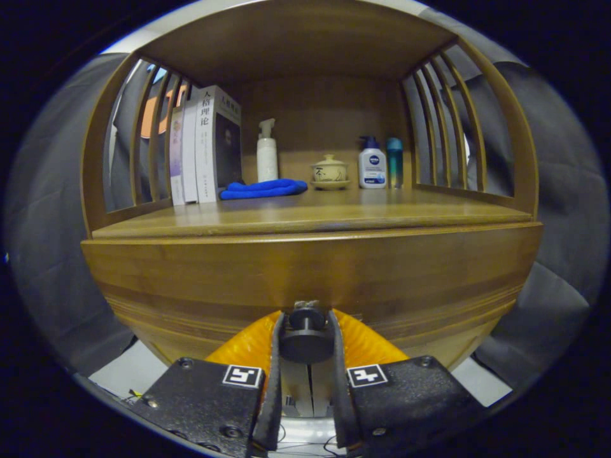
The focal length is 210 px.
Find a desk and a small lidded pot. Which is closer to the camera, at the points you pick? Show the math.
Desk: at (310, 219), depth: about 13.6 cm
Small lidded pot: at (330, 171), depth: about 38.0 cm
Depths: 13.6 < 38.0
Answer: desk
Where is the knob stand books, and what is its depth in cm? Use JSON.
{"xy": [205, 146], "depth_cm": 29.3}
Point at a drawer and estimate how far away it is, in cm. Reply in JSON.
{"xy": [310, 279], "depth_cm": 13.2}
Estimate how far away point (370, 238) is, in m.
0.123
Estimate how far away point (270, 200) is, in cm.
27.1
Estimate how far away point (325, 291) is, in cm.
13.5
